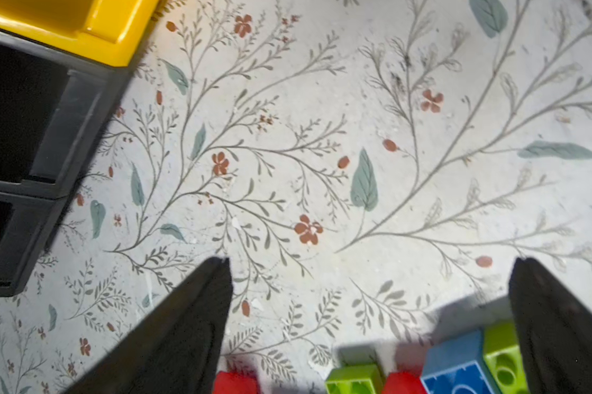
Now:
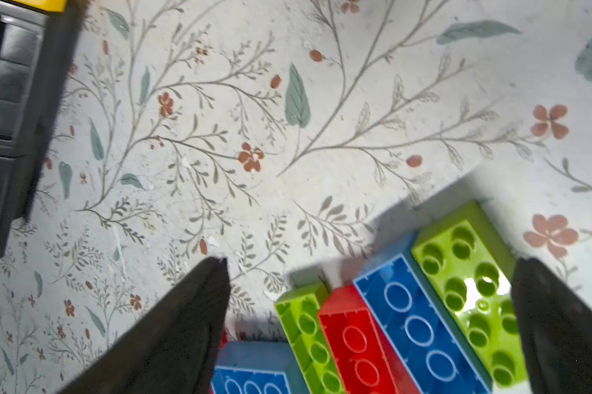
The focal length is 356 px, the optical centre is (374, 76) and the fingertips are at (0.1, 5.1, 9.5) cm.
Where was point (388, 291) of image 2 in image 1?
[456, 392]
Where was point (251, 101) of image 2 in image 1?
[314, 176]
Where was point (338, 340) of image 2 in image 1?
out of view
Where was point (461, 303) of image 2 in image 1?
out of view
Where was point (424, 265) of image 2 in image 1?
[498, 375]
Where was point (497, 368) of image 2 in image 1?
out of view
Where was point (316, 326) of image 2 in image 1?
out of view
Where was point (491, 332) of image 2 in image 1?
out of view
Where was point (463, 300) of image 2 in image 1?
out of view
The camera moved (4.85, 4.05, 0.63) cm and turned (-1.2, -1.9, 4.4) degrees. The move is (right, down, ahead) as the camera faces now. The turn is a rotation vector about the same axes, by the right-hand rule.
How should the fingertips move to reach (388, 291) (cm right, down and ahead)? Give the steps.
In image 1: (456, 392)
Lens distortion: small
With the camera's turn undone = (456, 392) rotated by (1.2, 1.9, -4.4) degrees = (491, 374)
Parallax in x = 491 - 388 = 103 px
Pixels from centre = 491 - 374 = 117 px
Depth = (focal length · move right - pixels from centre · move ahead) / parallax = (356 · 4.85 - 117 · 0.63) / 103 = (1726.6 - 73.71) / 103 = 1652.89 / 103 = 16.0 cm
Right of the camera ≈ 0.6 cm
Down from the camera ≈ 9.0 cm
Offset = (right, down, depth) - fingertips = (0.6, 9.0, 16.0) - (0.1, 5.1, 9.5) = (0.5, 3.9, 6.5) cm
Would closing now pinch that exact spot? no
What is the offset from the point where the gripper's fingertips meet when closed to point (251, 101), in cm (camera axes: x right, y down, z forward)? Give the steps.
In image 1: (314, 176)
Lens distortion: small
With the camera's turn undone = (314, 176) rotated by (1.2, 1.9, -4.4) degrees = (334, 171)
Parallax in x = 334 - 251 = 83 px
Pixels from centre = 334 - 374 = -40 px
Depth = (focal length · move right - pixels from centre · move ahead) / parallax = (356 · 4.85 - (-40) · 0.63) / 83 = (1726.6 - (-25.2)) / 83 = 1751.8 / 83 = 21.1 cm
Right of the camera = (x - centre x) · depth / focal length = (251 - 374) · 21.1 / 356 = -7.3 cm
Down from the camera = (y - centre y) · depth / focal length = (101 - 76) · 21.1 / 356 = 1.5 cm
Offset = (right, down, depth) - fingertips = (-7.3, 1.5, 21.1) - (0.1, 5.1, 9.5) = (-7.4, -3.6, 11.6) cm
Would closing now pinch that exact spot? no
